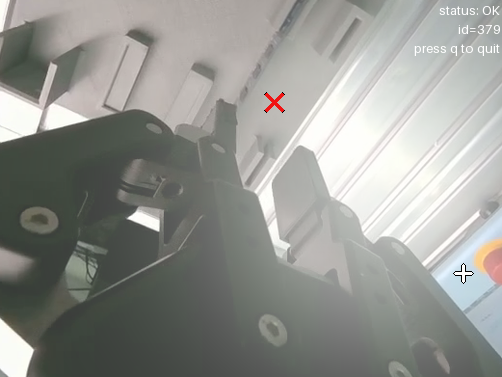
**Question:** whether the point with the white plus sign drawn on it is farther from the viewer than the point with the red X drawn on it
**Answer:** yes

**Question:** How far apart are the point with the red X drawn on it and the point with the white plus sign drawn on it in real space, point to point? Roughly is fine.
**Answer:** approx. 0.22 meters

